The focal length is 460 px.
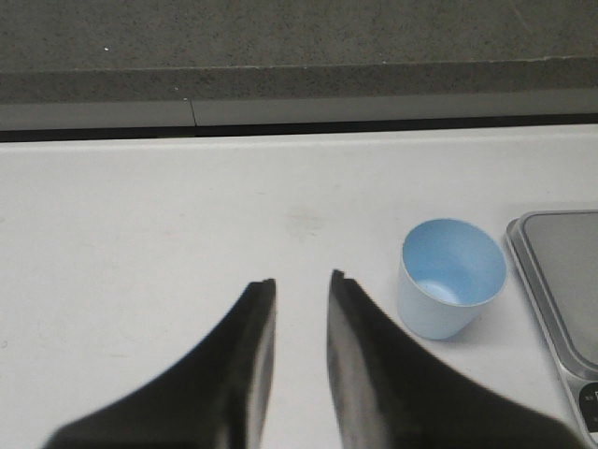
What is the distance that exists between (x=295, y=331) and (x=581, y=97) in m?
0.421

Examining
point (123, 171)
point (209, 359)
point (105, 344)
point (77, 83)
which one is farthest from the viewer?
point (123, 171)

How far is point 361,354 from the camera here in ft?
0.266

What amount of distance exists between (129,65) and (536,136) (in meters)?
0.456

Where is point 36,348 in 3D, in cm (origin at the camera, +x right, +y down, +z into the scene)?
(-21.4, 11.8, 37.7)

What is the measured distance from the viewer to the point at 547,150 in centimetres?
52.1

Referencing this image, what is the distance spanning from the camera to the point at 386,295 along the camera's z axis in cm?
40.9

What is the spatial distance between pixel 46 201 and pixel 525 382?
0.473m

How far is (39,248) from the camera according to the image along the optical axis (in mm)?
440

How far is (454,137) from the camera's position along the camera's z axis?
535 mm

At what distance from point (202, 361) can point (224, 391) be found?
0.011 meters

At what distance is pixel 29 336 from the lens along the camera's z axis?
1.259 feet

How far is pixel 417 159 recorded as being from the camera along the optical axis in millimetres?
514

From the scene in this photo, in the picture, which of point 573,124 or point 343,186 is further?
point 573,124

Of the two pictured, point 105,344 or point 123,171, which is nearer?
point 105,344

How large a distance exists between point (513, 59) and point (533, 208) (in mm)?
152

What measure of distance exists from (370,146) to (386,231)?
122 mm

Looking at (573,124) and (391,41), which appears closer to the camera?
(391,41)

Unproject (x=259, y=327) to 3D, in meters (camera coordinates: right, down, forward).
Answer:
(-0.008, 0.024, 0.090)

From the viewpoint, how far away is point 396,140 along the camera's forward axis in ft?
1.755

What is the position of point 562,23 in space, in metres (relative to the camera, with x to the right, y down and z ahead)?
(0.292, -0.200, 0.513)

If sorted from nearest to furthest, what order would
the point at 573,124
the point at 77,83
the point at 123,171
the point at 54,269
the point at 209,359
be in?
the point at 209,359 < the point at 54,269 < the point at 77,83 < the point at 123,171 < the point at 573,124

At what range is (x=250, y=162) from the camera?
20.17 inches
